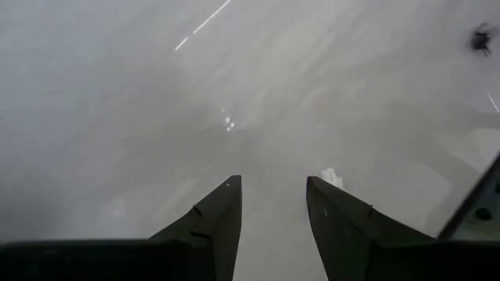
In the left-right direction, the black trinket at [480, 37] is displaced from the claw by 0.23m to the right.
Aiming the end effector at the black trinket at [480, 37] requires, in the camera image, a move up.
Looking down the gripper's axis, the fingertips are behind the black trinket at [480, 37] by 0.19m.
